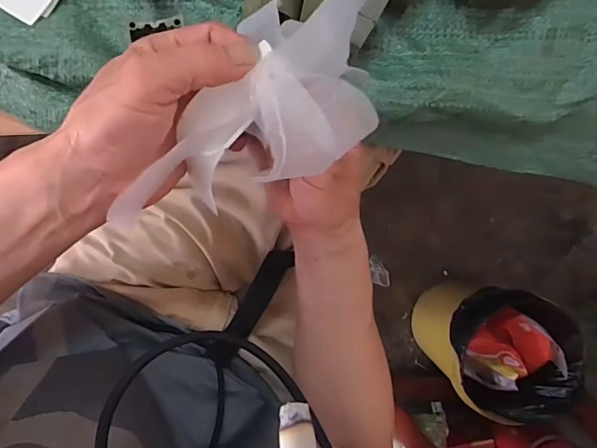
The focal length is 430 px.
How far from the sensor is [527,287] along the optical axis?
1.22 metres

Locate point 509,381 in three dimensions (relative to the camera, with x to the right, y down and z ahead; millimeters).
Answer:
(434, 327, 913)

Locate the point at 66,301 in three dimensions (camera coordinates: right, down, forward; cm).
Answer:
(-22.3, 7.5, 39.9)

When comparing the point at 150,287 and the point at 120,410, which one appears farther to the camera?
the point at 150,287

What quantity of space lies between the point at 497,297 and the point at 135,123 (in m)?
0.88

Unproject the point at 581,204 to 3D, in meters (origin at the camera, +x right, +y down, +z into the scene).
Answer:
(0.773, -0.052, 1.231)

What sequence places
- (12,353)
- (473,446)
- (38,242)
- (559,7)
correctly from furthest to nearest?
(473,446) → (559,7) → (12,353) → (38,242)

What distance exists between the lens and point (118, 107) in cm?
21.0

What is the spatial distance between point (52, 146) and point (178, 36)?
0.09 m

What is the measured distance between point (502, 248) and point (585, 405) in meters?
0.41

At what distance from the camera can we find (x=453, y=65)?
1.227 ft

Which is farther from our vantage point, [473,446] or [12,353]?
[473,446]

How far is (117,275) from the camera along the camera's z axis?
1.393ft

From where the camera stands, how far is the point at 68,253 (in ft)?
1.49

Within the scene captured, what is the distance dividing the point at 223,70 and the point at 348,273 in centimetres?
18.6

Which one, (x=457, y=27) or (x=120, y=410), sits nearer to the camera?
(x=120, y=410)

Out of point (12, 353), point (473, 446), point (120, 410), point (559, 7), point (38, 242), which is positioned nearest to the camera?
point (38, 242)

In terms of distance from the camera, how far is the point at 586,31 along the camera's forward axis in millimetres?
396

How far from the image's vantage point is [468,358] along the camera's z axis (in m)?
0.98

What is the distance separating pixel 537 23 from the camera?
0.39m

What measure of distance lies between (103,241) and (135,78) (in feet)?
0.90

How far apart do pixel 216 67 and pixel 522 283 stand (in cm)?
121.8

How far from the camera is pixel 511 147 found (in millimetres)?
438
